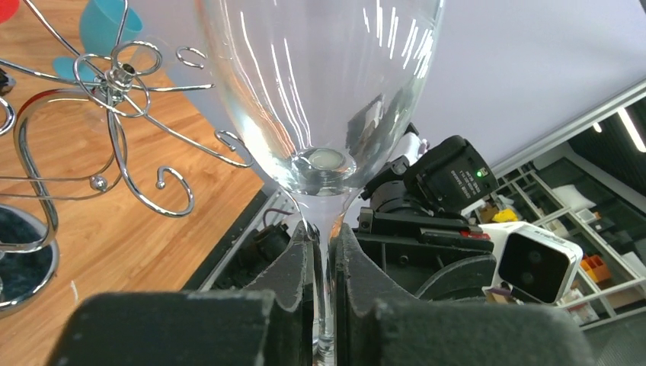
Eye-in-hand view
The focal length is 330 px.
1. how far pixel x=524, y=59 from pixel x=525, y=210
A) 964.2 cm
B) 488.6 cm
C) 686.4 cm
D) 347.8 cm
B
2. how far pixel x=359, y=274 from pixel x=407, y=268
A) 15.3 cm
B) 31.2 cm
A
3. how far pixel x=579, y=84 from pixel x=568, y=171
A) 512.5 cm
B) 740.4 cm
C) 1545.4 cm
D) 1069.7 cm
A
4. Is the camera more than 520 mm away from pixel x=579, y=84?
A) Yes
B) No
A
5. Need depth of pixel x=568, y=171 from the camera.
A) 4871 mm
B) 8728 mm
A
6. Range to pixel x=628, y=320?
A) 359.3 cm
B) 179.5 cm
A
